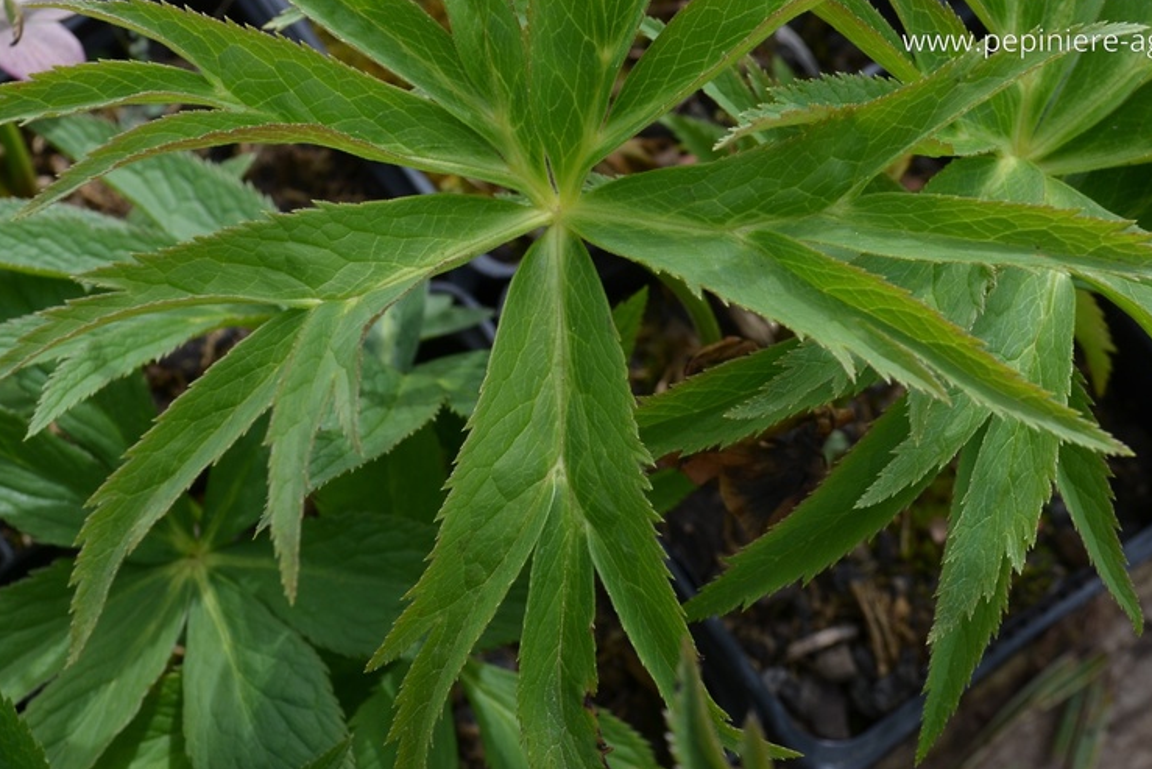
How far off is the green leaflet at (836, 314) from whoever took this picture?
33.2 cm

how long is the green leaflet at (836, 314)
9.6 cm

